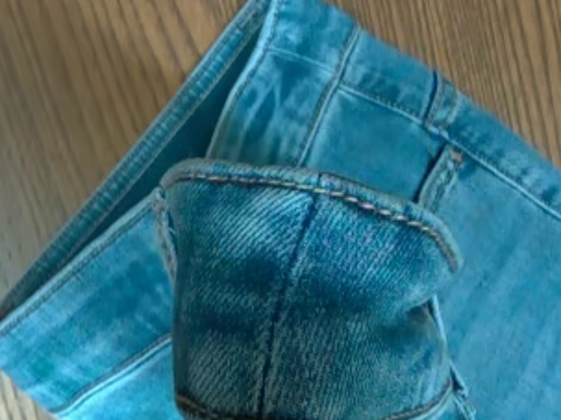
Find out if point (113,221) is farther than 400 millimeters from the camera No.
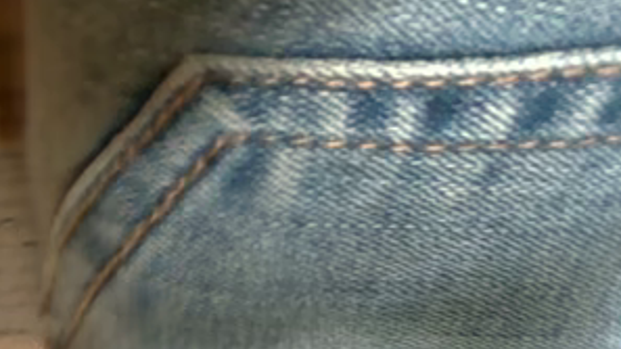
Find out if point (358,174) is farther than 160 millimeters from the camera No.
